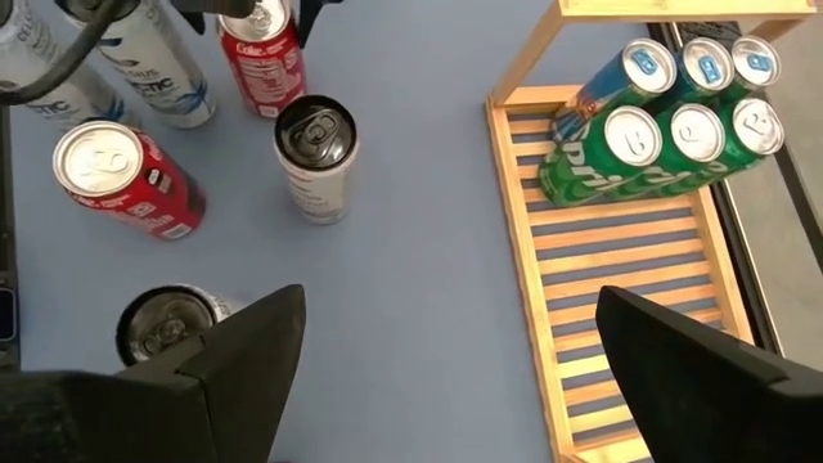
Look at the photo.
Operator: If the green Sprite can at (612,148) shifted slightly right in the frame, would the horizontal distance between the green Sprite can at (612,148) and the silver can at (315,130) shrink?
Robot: No.
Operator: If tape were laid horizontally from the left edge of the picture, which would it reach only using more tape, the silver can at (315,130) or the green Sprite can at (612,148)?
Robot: The green Sprite can.
